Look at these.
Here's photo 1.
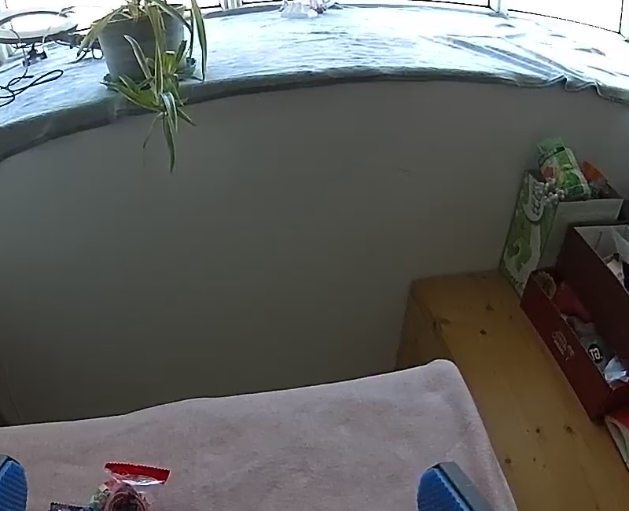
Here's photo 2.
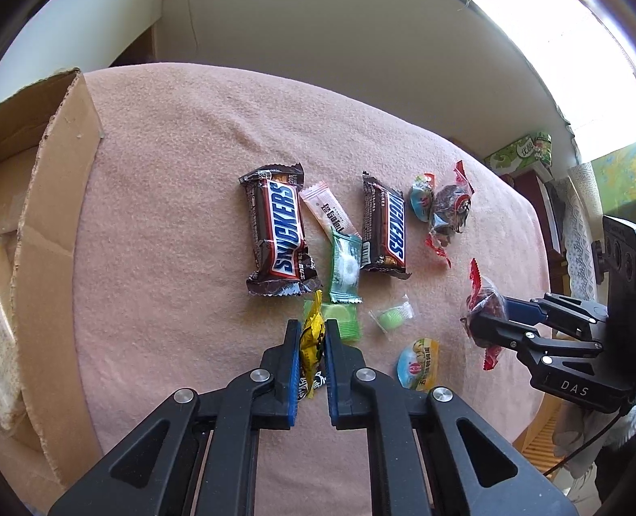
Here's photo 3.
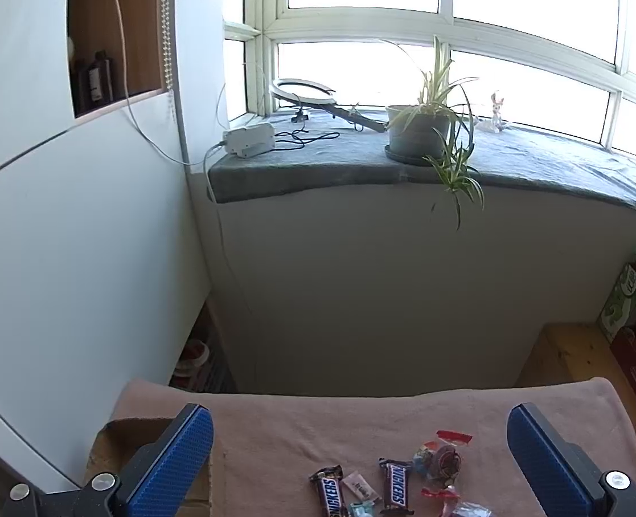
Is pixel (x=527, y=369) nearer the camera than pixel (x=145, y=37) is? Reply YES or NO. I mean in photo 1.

NO

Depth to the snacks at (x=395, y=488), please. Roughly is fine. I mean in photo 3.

318 millimetres

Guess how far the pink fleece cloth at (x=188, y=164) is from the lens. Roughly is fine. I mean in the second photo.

134 millimetres

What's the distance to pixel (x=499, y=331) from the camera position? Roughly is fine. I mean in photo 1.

874 millimetres

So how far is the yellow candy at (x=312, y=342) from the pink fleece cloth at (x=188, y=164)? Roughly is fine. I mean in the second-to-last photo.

129 millimetres

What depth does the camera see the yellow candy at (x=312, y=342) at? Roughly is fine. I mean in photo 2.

107 millimetres

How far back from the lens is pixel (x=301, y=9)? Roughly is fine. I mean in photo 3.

1122 millimetres

